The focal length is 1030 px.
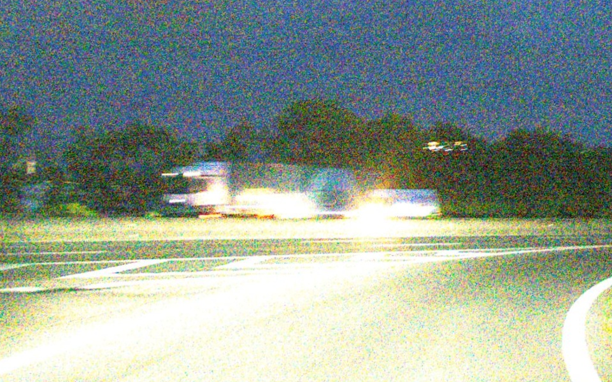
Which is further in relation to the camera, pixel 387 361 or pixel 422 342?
pixel 422 342

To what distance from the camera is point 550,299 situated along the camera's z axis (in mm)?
18100

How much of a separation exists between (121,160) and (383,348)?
6578 centimetres

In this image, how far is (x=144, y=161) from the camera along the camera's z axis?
244 feet

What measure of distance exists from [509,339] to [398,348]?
1.90 meters

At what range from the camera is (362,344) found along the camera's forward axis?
37.2 feet

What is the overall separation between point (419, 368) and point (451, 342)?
208cm

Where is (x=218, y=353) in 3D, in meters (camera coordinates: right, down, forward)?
(-0.86, 1.53, 10.23)

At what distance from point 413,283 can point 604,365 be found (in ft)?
30.9

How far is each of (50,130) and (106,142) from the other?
394 centimetres

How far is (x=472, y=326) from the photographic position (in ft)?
44.3

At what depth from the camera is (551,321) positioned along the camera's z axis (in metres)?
14.8

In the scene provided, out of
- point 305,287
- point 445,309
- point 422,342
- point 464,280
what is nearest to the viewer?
point 422,342

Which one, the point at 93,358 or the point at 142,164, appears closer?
the point at 93,358

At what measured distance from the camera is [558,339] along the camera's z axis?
12.6 meters

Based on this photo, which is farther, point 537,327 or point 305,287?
point 305,287

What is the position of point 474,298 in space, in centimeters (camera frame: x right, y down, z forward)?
(290, 177, 1750)

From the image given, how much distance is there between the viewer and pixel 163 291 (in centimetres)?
1678

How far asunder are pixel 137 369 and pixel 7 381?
1179 mm

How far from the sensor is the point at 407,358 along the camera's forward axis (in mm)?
10447

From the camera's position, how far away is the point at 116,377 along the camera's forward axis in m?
8.58

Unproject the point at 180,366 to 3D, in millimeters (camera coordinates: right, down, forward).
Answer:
(-1124, 1506, 9330)

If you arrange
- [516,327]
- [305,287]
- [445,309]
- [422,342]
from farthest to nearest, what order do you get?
[305,287], [445,309], [516,327], [422,342]
